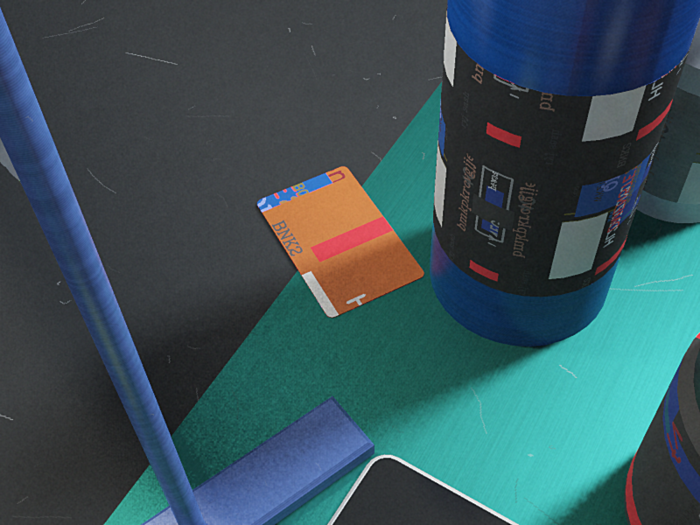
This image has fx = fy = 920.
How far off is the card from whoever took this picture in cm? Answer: 46.9cm
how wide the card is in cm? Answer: 5.4cm
